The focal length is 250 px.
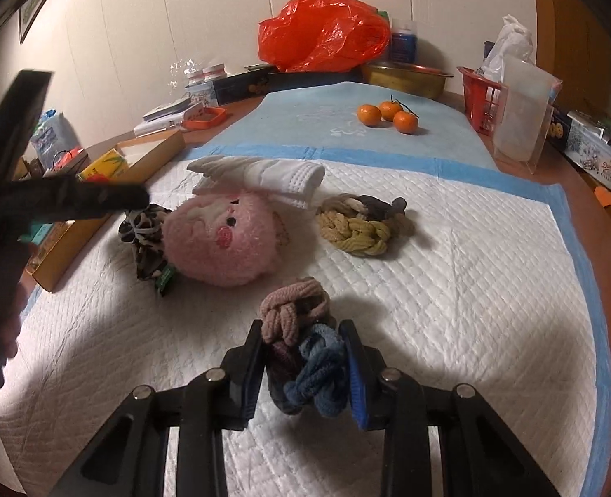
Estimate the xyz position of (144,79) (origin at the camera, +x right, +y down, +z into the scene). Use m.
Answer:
(-0.662, -0.714, 0.722)

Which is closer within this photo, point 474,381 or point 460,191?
point 474,381

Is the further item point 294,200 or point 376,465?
point 294,200

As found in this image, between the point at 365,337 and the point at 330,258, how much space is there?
0.190ft

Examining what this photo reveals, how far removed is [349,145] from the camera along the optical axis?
27.5 cm

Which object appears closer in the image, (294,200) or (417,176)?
(294,200)

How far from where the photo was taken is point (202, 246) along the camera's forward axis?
0.130 meters

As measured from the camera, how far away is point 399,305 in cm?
13.4

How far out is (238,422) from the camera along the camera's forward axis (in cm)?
6.0

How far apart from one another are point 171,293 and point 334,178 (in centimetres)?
16.8

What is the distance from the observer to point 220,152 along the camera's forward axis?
0.300 m

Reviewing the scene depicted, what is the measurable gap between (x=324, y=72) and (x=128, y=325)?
1.653ft

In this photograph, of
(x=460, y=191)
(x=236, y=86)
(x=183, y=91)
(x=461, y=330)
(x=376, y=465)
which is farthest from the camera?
(x=183, y=91)

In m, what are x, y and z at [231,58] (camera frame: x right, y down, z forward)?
(-0.238, -0.624, 0.635)

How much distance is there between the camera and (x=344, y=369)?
9.0 cm

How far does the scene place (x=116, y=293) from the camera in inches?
6.26

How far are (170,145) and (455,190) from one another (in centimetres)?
35.7

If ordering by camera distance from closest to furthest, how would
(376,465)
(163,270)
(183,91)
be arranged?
(376,465), (163,270), (183,91)

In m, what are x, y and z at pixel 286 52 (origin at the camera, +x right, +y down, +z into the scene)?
(-0.038, -0.414, 0.419)

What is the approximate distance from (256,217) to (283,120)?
0.943ft

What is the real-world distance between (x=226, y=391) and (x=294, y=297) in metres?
0.050

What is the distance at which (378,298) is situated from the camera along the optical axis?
0.459 ft

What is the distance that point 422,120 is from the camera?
13.21 inches
